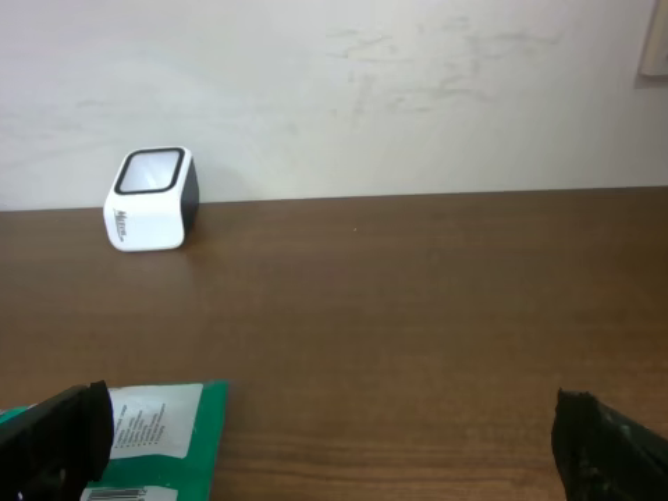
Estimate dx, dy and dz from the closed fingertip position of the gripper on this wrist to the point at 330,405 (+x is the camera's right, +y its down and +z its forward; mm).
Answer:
(0, 73, 217)

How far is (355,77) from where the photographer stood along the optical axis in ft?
1.80

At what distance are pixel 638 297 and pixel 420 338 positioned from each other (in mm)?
200

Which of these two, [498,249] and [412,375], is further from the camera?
[498,249]

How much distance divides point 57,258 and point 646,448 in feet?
1.95

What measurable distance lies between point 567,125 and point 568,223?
0.438ft

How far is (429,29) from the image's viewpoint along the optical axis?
1.702ft

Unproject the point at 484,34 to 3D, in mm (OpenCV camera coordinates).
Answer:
(173, -248, 519)

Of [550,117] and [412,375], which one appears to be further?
[550,117]

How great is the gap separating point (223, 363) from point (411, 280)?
194mm

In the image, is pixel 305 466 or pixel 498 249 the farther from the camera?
pixel 498 249

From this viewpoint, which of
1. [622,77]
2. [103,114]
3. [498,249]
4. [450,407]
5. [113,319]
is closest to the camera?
[450,407]

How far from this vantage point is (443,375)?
0.33 m

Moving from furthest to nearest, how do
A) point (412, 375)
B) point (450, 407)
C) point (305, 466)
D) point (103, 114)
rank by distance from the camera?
point (103, 114)
point (412, 375)
point (450, 407)
point (305, 466)

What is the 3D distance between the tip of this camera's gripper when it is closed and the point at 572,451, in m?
0.05

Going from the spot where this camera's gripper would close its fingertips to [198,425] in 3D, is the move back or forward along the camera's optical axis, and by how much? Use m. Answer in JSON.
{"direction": "forward", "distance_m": 0.169}

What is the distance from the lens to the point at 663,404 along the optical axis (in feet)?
0.98

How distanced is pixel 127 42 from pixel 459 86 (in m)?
0.41

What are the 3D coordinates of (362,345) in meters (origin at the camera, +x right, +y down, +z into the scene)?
(0.023, 0.077, 0.365)

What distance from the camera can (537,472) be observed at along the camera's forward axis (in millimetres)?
262

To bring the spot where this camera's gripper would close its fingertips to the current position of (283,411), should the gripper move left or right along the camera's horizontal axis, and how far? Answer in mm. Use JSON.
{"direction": "left", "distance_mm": 32}

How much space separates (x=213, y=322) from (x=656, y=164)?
58.2cm

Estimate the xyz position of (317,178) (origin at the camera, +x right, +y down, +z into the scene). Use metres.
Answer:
(-0.022, -0.098, 0.621)

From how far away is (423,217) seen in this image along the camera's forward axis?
0.56 m

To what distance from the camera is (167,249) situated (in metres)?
0.53

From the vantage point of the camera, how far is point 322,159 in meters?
0.61

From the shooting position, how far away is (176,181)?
0.52 m
